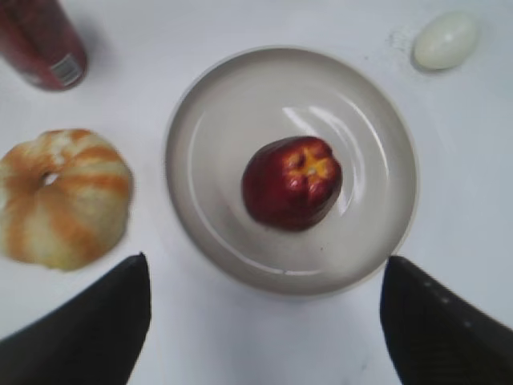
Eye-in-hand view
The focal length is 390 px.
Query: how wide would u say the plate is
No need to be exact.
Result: Looks like 20 cm.
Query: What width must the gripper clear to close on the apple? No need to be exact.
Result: Probably around 8 cm.
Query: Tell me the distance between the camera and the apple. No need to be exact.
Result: That's 27 cm.
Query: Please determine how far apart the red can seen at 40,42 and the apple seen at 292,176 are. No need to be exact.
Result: They're about 20 cm apart.
